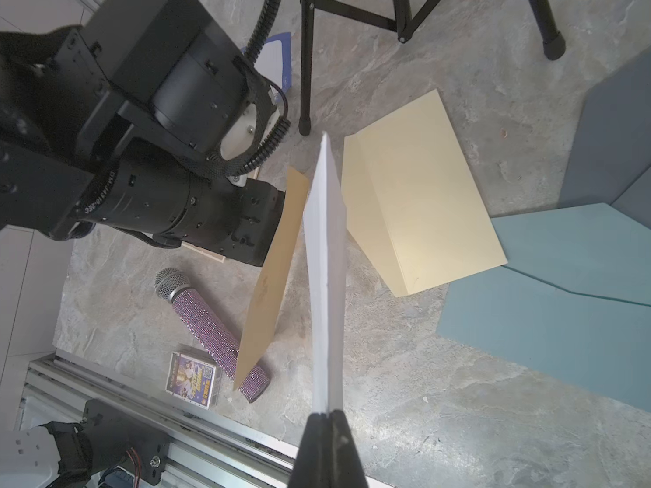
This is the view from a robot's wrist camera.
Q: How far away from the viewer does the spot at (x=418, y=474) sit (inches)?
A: 12.9in.
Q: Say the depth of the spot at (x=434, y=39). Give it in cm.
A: 40.5cm.
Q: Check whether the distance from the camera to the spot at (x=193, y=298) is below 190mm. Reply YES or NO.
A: NO.
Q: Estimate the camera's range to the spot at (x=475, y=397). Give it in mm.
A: 320mm.
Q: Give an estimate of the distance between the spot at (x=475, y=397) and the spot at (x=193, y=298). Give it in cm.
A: 39.4cm.
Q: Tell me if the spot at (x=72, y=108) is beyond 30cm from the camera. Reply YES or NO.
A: NO.
